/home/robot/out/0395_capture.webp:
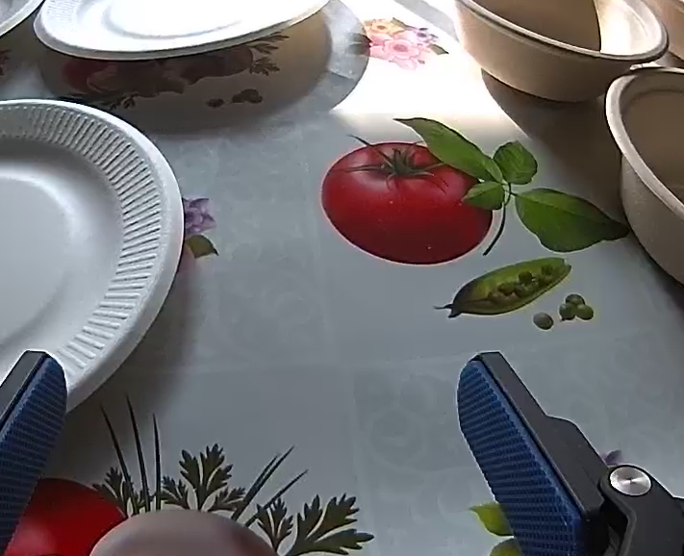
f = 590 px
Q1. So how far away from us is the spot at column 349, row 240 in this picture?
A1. The camera is 21.9 centimetres from the spot at column 349, row 240.

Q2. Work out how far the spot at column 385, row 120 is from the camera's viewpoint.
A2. It's roughly 26.5 centimetres from the lens.

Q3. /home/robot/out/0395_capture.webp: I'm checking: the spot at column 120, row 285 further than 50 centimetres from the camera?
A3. No

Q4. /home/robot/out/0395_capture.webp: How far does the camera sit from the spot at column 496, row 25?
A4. Estimated at 24.0 centimetres.

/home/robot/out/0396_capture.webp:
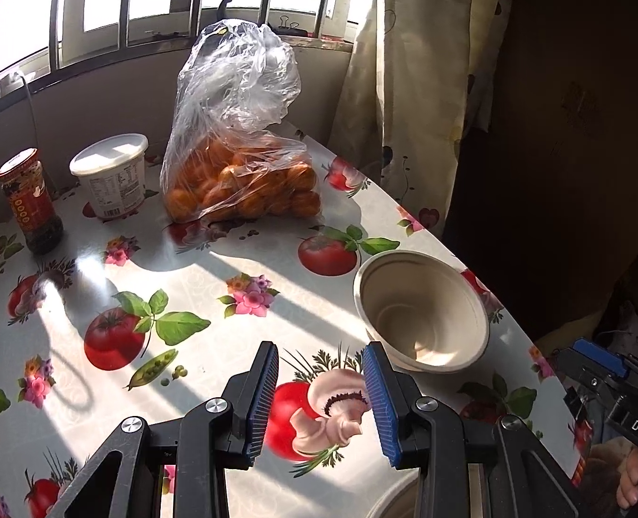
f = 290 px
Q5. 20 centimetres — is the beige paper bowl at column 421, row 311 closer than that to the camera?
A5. No

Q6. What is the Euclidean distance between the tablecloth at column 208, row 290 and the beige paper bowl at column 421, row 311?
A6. Just about 21.9 centimetres.

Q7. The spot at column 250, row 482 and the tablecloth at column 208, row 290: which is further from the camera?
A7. The tablecloth at column 208, row 290, I'd say.

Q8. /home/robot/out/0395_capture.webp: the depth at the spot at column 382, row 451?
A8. About 17.0 centimetres from the camera.

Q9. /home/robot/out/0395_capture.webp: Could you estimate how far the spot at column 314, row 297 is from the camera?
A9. Its depth is about 20.1 centimetres.

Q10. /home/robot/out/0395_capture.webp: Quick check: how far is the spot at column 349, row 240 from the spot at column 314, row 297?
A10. About 3.0 centimetres apart.

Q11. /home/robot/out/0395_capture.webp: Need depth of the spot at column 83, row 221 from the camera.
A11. 21.1 centimetres.

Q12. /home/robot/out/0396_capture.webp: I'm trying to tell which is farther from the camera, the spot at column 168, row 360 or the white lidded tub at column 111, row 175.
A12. The white lidded tub at column 111, row 175, I'd say.

